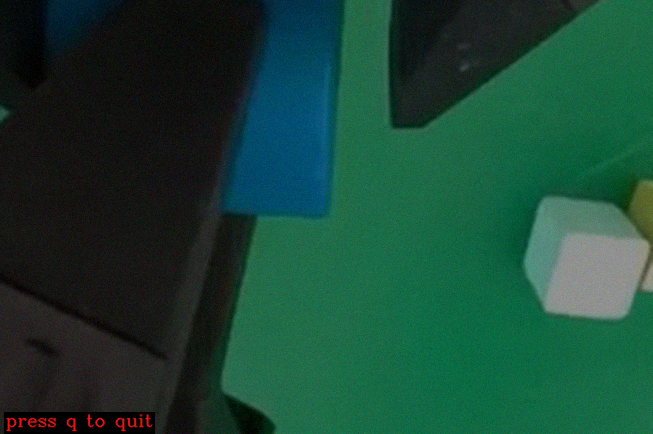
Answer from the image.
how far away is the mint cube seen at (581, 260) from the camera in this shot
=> 11.4 inches
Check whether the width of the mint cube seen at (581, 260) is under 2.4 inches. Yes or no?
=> Yes
